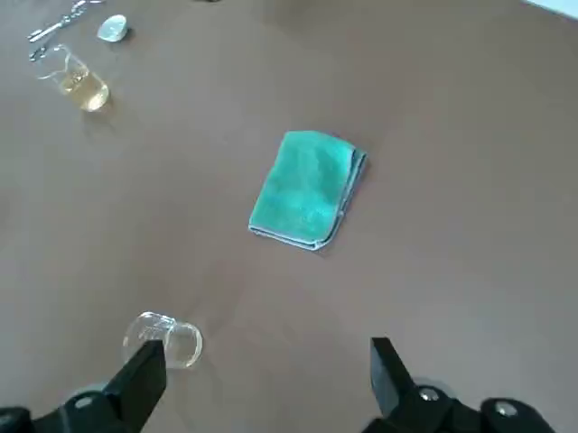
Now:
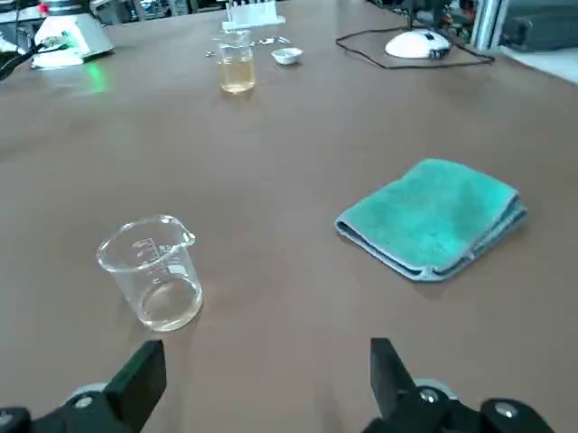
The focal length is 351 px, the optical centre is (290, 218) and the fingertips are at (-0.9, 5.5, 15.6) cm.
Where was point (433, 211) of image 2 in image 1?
[306, 187]
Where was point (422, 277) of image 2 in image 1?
[317, 247]
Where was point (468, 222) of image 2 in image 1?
[331, 186]
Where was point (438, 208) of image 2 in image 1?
[309, 182]
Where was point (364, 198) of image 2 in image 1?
[258, 196]
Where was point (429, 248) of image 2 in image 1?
[314, 220]
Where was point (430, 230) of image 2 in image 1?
[310, 205]
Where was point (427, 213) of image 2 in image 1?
[303, 190]
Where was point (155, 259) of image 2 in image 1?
[153, 328]
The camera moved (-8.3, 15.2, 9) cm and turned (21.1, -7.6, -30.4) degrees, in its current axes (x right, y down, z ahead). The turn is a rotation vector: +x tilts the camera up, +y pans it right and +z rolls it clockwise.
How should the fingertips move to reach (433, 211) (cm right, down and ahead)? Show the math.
In image 1: (306, 187)
Lens distortion: small
Without the rotation = (306, 187) rotated by (-21.1, 7.6, 30.4) degrees = (332, 340)
Shift in y = 340 - 211 = 129 px
Pixels from centre = 340 - 218 = 122 px
Depth = (focal length × move down - pixels from centre × move ahead) / shift = (351 × 15.2 - 122 × 9) / 129 = (5335.2 - 1098) / 129 = 4237.2 / 129 = 32.8 cm
Right of the camera = (x - centre x) × depth / focal length = (433 - 290) × 32.8 / 351 = 13.4 cm
Down from the camera = (y - centre y) × depth / focal length = (211 - 218) × 32.8 / 351 = -0.7 cm
Offset = (right, down, depth) - fingertips = (13.4, -0.7, 32.8) - (-0.9, 5.5, 15.6) = (14.3, -6.2, 17.2) cm
Between the fingers? no
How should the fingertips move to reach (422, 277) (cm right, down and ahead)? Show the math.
In image 1: (317, 247)
Lens distortion: small
Without the rotation = (317, 247) rotated by (-21.1, 7.6, 30.4) degrees = (311, 408)
Shift in y = 408 - 277 = 131 px
Pixels from centre = 408 - 218 = 190 px
Depth = (focal length × move down - pixels from centre × move ahead) / shift = (351 × 15.2 - 190 × 9) / 131 = (5335.2 - 1710) / 131 = 3625.2 / 131 = 27.7 cm
Right of the camera = (x - centre x) × depth / focal length = (422 - 290) × 27.7 / 351 = 10.4 cm
Down from the camera = (y - centre y) × depth / focal length = (277 - 218) × 27.7 / 351 = 4.7 cm
Offset = (right, down, depth) - fingertips = (10.4, 4.7, 27.7) - (-0.9, 5.5, 15.6) = (11.3, -0.8, 12.1) cm
Between the fingers? no
